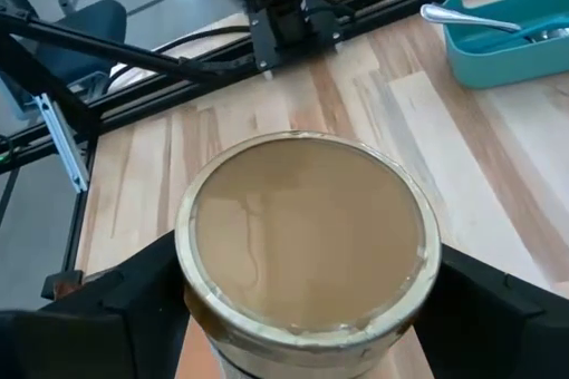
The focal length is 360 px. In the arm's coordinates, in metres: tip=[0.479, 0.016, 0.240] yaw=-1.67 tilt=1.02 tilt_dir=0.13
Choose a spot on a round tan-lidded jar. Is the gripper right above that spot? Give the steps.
Round tan-lidded jar: at (307, 241)
Spot straight below the gripper: (300, 241)
Gap right in the picture ~ 0.007 m
Gap up in the picture ~ -0.012 m
Picture right, in the arm's axes = (cos(yaw), sin(yaw)) = (cos(-1.67), sin(-1.67)) = (-0.099, -0.995)
Picture up, in the arm's axes = (-sin(yaw), cos(yaw)) = (0.995, -0.099)
Move = gap right * picture right + gap up * picture up = 0.007 * (-0.099, -0.995) + (-0.012) * (0.995, -0.099) = (-0.013, -0.006) m
Target = tip + move = (0.479, 0.016) + (-0.013, -0.006) = (0.466, 0.010) m
Distance to move = sqrt((-0.013)**2 + (-0.006)**2) = 0.014 m
Lined up (within 0.02 m)? 0.014 < 0.02, so yes
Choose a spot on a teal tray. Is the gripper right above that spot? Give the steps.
Teal tray: at (518, 62)
Spot straight below the gripper: (300, 241)
Gap right in the picture ~ 0.182 m
Gap up in the picture ~ 0.253 m
Picture right, in the arm's axes = (cos(yaw), sin(yaw)) = (cos(-1.67), sin(-1.67)) = (-0.099, -0.995)
Picture up, in the arm's axes = (-sin(yaw), cos(yaw)) = (0.995, -0.099)
Move = gap right * picture right + gap up * picture up = 0.182 * (-0.099, -0.995) + 0.253 * (0.995, -0.099) = (0.234, -0.206) m
Target = tip + move = (0.479, 0.016) + (0.234, -0.206) = (0.713, -0.190) m
Distance to move = sqrt(0.234**2 + (-0.206)**2) = 0.312 m
Lined up (within 0.02 m)? 0.312 >= 0.02, so no
